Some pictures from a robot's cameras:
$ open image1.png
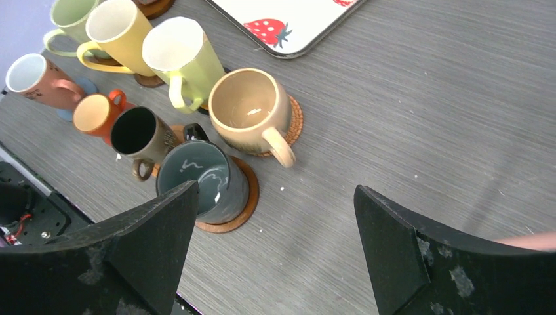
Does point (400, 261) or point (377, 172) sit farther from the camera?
point (377, 172)
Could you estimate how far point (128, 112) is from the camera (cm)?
approx. 37 cm
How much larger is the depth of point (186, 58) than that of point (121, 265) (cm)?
approx. 27 cm
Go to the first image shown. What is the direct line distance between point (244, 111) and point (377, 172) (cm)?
approx. 20 cm
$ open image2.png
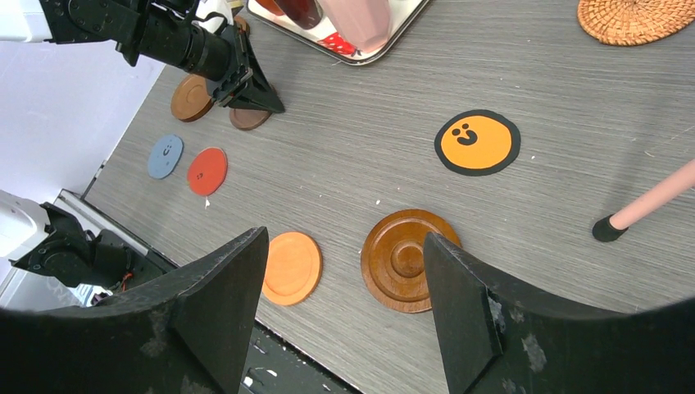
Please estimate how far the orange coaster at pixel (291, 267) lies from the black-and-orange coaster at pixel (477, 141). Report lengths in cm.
approx. 26 cm
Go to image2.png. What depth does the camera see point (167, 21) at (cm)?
approx. 39 cm
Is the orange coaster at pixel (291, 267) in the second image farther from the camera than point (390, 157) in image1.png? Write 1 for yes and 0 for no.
1
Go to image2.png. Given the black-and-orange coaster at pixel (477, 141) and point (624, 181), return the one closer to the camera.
point (624, 181)
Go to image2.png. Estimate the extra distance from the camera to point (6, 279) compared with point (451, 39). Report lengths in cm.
approx. 22 cm
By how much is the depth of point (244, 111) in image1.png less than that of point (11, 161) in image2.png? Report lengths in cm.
25 cm
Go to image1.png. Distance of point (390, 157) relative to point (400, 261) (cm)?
approx. 30 cm
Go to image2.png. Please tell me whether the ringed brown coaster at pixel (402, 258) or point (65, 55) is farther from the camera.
point (65, 55)
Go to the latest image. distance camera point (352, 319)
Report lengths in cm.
approx. 39 cm
